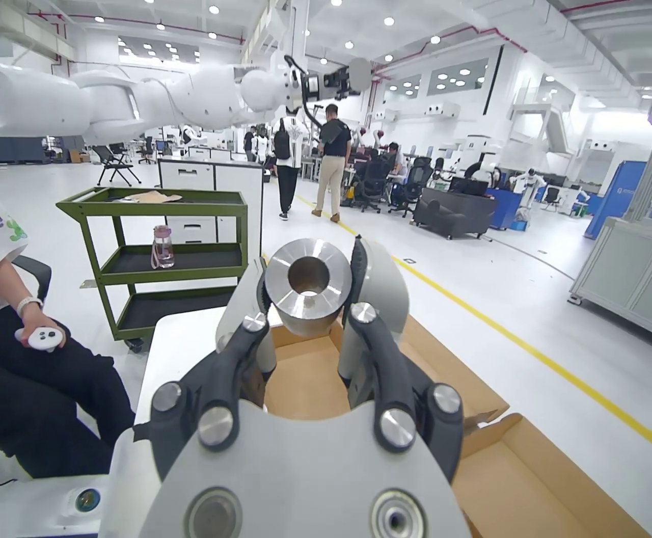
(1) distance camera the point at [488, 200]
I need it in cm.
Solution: Around 280.8 centimetres.
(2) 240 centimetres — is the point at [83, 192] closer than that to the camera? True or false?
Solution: true
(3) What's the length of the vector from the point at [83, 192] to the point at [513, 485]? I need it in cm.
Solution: I get 161.9 centimetres.
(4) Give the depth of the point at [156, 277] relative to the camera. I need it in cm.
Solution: Roughly 109.2 centimetres from the viewpoint.
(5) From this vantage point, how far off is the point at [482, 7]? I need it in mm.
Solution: Approximately 2648 millimetres.
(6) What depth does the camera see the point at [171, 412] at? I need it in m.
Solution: That's 0.064 metres.
